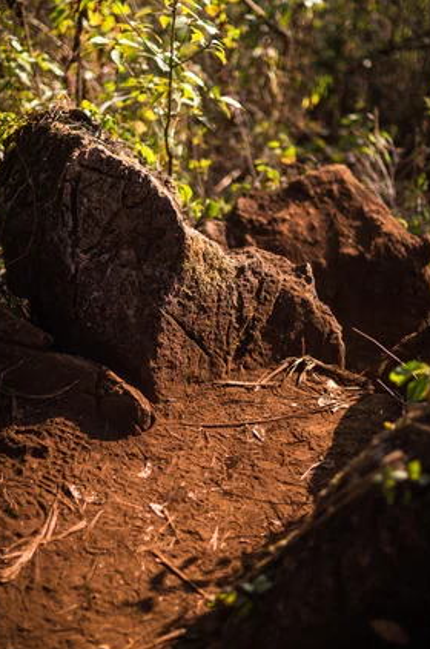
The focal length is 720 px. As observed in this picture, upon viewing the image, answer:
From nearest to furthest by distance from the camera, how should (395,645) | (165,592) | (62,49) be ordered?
(395,645) → (165,592) → (62,49)

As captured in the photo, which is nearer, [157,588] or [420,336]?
[157,588]

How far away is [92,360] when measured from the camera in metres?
3.02

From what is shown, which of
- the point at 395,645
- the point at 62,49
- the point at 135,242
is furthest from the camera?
the point at 62,49

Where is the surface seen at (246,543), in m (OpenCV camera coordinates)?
(0.10, 0.72, 2.40)

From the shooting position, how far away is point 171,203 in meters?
2.96

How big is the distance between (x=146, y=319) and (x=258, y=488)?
822 mm

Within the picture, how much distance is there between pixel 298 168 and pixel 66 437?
3.87 meters

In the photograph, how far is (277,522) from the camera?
8.15 ft

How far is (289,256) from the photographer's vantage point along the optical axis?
4.02m

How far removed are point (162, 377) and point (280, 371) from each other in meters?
0.59

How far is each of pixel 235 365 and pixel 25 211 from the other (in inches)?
45.0

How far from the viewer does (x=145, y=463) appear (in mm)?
2718

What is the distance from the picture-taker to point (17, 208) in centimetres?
311

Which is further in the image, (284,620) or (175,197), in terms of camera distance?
(175,197)

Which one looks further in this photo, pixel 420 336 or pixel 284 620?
pixel 420 336

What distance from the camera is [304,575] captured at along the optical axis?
73.9 inches

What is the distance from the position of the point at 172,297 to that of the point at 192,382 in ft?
1.24

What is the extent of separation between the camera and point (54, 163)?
9.86ft

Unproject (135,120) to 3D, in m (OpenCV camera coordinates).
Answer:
(-0.47, -1.20, 4.20)

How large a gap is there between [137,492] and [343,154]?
4.39 m

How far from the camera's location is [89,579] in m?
2.26

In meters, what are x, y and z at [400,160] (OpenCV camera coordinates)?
(1.60, -1.42, 6.16)
